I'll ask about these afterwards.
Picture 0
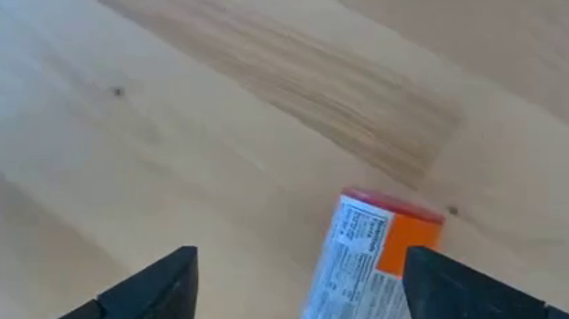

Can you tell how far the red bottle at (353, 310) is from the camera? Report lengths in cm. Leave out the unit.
13.5
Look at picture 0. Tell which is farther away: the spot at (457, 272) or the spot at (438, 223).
spot at (438, 223)
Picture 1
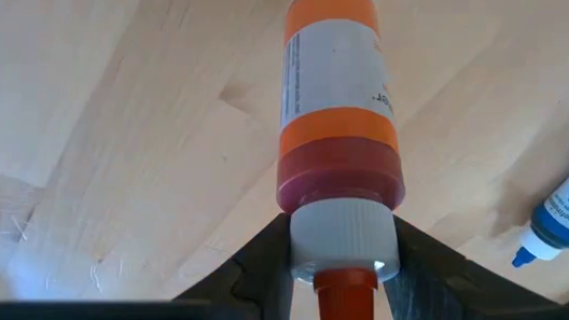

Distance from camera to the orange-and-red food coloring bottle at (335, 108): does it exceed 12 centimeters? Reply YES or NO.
NO
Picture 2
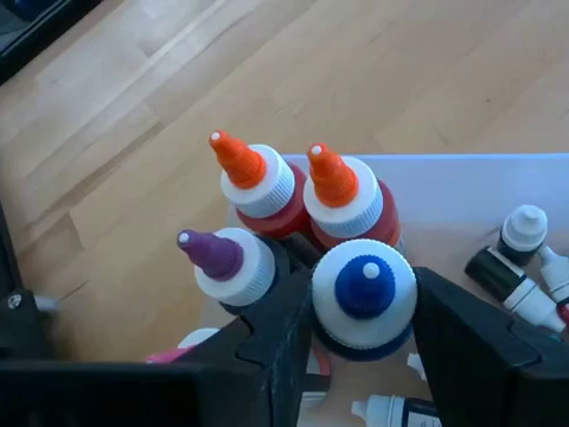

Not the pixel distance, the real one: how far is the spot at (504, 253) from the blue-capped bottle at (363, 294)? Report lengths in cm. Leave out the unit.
12.9
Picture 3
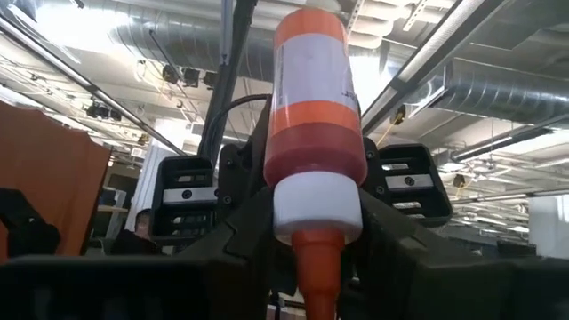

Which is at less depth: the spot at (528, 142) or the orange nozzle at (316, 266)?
orange nozzle at (316, 266)
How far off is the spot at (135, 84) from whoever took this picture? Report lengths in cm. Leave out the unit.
391.6
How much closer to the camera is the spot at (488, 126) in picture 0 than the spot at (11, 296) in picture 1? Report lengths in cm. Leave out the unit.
7.3
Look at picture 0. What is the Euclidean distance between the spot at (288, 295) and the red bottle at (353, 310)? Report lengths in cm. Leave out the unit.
4.3
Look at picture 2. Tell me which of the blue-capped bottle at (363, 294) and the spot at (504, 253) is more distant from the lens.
spot at (504, 253)
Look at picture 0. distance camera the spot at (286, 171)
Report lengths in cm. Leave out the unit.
17.5
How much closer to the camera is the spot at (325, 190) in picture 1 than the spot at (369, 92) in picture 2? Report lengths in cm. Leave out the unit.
18.3
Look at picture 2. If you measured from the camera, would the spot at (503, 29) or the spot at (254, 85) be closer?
spot at (503, 29)
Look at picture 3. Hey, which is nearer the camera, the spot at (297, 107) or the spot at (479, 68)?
spot at (297, 107)
